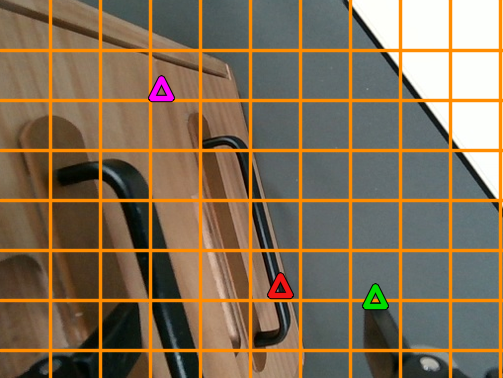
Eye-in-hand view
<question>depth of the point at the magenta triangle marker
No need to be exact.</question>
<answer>251 millimetres</answer>
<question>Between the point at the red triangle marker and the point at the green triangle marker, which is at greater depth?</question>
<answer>the point at the green triangle marker</answer>
